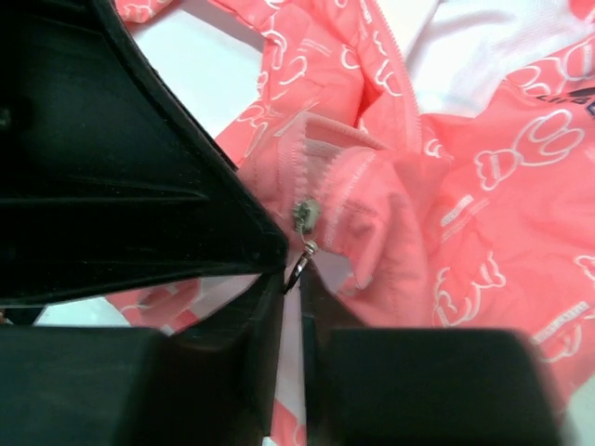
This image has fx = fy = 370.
Judging by eye, pixel x=500, y=285 is 26 centimetres from the camera.
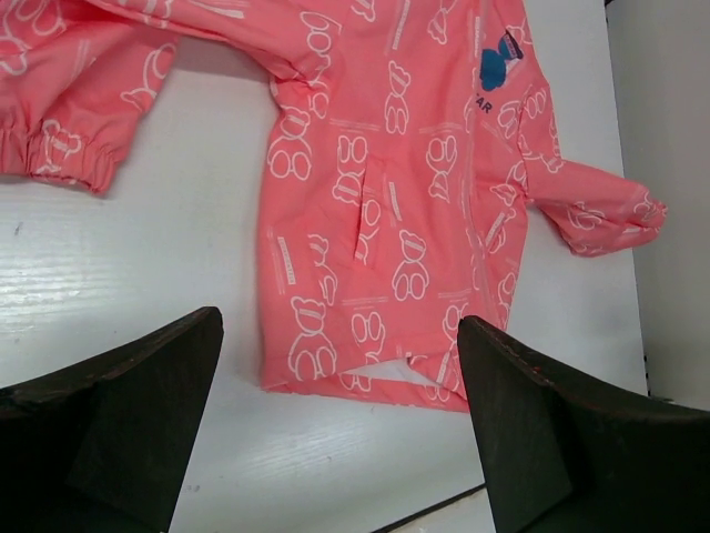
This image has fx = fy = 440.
Judging by eye, pixel x=216, y=445 is 33 centimetres from the camera.
